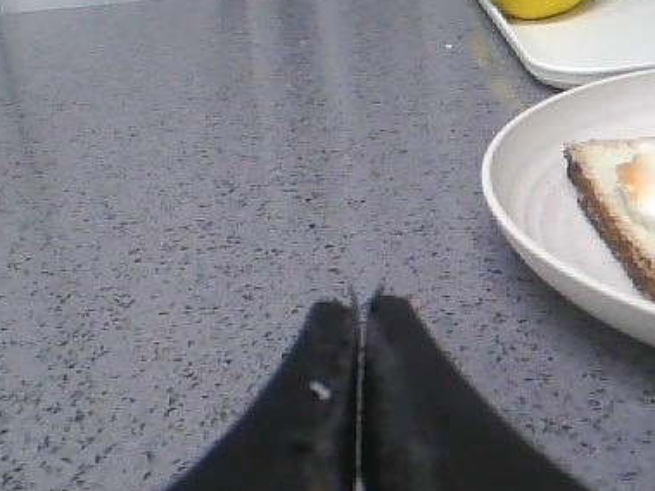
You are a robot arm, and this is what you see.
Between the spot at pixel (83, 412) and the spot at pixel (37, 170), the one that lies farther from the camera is the spot at pixel (37, 170).
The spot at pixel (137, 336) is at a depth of 273 mm.
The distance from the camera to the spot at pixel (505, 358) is 241 mm.
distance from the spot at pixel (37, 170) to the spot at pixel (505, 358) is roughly 255 mm
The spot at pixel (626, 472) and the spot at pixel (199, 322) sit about 135 mm from each other.
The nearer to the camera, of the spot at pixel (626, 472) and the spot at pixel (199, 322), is the spot at pixel (626, 472).
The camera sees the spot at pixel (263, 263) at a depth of 302 mm.
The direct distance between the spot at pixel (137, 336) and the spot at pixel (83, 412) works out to 34 mm.
